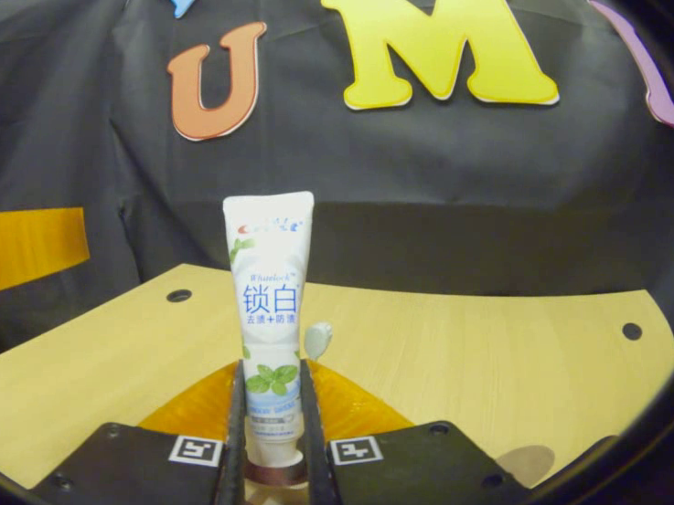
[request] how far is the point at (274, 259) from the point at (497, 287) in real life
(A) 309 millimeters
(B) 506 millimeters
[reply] (B)
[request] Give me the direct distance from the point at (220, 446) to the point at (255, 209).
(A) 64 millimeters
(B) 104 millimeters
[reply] (B)
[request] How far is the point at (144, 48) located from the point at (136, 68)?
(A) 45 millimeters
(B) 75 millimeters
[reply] (B)
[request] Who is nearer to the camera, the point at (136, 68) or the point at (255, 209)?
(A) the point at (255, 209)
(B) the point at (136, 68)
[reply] (A)
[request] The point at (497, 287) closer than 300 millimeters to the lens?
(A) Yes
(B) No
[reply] (B)
